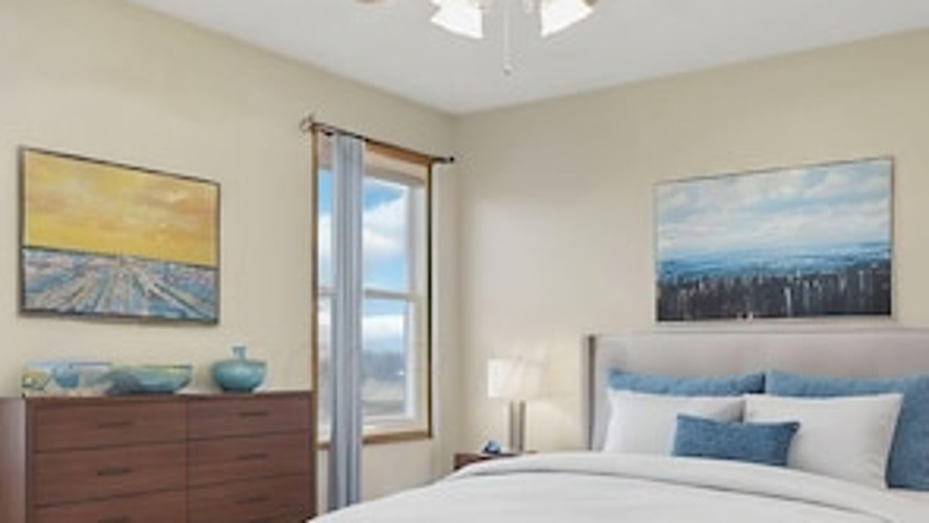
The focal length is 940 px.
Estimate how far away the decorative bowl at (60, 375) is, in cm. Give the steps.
Edge pixels: (21, 377), (109, 377)
Physical size ≈ 36.7 cm
Size in the image = 109 - 21 = 88 px
Depth = focal length * physical size / size in the image = 940 * 36.7 / 88 = 392.0 cm
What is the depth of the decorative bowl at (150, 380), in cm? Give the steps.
Edge pixels: (106, 380), (193, 379)
Physical size ≈ 37.4 cm
Size in the image = sqrt((193 - 106)^2 + (380 - 379)^2) = 87 px
Depth = focal length * physical size / size in the image = 940 * 37.4 / 87 = 404.1 cm
